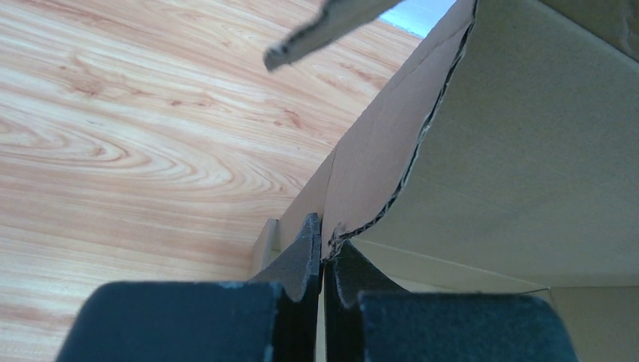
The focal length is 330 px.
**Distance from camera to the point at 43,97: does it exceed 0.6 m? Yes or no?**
no

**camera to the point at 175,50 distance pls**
32.6 cm

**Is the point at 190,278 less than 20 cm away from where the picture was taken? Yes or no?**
no

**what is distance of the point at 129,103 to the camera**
28.1 cm

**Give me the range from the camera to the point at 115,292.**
3.3 cm

